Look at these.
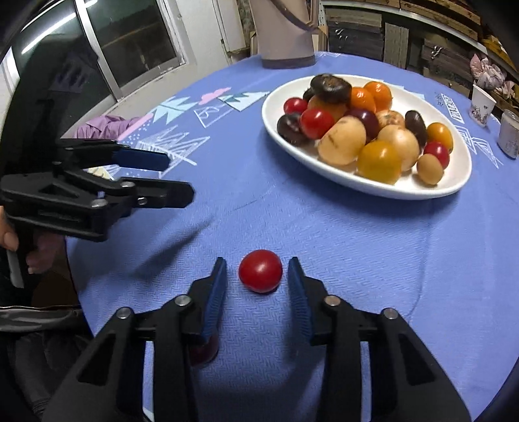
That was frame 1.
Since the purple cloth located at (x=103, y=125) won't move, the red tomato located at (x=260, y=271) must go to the left in the image to meet it.
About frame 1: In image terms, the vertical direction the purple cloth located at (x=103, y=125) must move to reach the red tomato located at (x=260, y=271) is down.
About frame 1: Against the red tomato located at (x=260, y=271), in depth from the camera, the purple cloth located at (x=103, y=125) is farther.
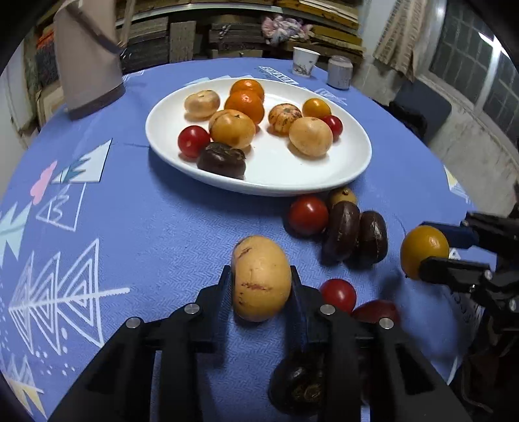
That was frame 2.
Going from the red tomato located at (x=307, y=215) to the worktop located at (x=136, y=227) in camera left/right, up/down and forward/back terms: 132 millimetres to the left, 9 millimetres down and 2 millimetres forward.
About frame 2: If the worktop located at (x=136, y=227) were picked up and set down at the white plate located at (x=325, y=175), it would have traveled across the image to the right.
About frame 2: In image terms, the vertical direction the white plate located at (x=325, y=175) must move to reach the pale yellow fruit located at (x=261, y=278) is down.
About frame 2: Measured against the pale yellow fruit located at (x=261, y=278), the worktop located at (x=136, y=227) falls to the left in the image.
